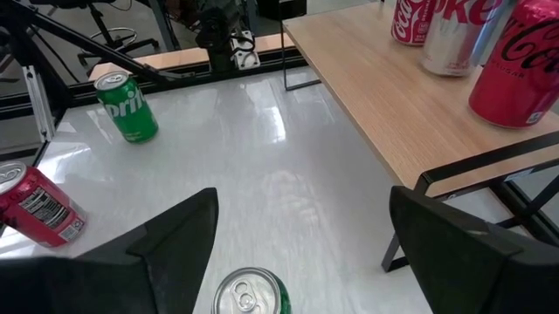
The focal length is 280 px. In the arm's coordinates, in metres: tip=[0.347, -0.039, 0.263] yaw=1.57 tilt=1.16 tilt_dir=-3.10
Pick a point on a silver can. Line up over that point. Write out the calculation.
Silver can: at (465, 21)
Where the gripper would land: below the picture
Error right in the picture: about 0.188 m
Error up in the picture: about 0.252 m
Picture right, in the arm's axes = (cos(yaw), sin(yaw)) = (cos(1.57), sin(1.57)) = (0.001, 1.000)
Picture up, in the arm's axes = (-sin(yaw), cos(yaw)) = (-1.000, 0.001)
Move = error right * picture right + error up * picture up = 0.188 * (0.001, 1.000) + 0.252 * (-1.000, 0.001) = (-0.252, 0.188) m
Goal = tip + move = (0.347, -0.039) + (-0.252, 0.188) = (0.095, 0.149) m
Length of the move = sqrt((-0.252)^2 + 0.188^2) = 0.314 m
Lined up before the move (within 0.02 m)? 0.314 >= 0.02, so no
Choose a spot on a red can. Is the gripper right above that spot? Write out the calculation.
Red can: at (39, 212)
Where the gripper would land: below the picture
Error right in the picture: about -0.328 m
Error up in the picture: about 0.139 m
Picture right, in the arm's axes = (cos(yaw), sin(yaw)) = (cos(1.57), sin(1.57)) = (0.001, 1.000)
Picture up, in the arm's axes = (-sin(yaw), cos(yaw)) = (-1.000, 0.001)
Move = error right * picture right + error up * picture up = -0.328 * (0.001, 1.000) + 0.139 * (-1.000, 0.001) = (-0.139, -0.328) m
Goal = tip + move = (0.347, -0.039) + (-0.139, -0.328) = (0.208, -0.367) m
Length of the move = sqrt((-0.139)^2 + (-0.328)^2) = 0.356 m
Lined up (within 0.02 m)? 0.356 >= 0.02, so no
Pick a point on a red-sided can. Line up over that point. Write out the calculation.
Red-sided can: at (412, 14)
Where the gripper would land: below the picture
Error right in the picture: about 0.168 m
Error up in the picture: about 0.343 m
Picture right, in the arm's axes = (cos(yaw), sin(yaw)) = (cos(1.57), sin(1.57)) = (0.001, 1.000)
Picture up, in the arm's axes = (-sin(yaw), cos(yaw)) = (-1.000, 0.001)
Move = error right * picture right + error up * picture up = 0.168 * (0.001, 1.000) + 0.343 * (-1.000, 0.001) = (-0.343, 0.168) m
Goal = tip + move = (0.347, -0.039) + (-0.343, 0.168) = (0.004, 0.129) m
Length of the move = sqrt((-0.343)^2 + 0.168^2) = 0.382 m
Lined up before the move (within 0.02 m)? 0.382 >= 0.02, so no
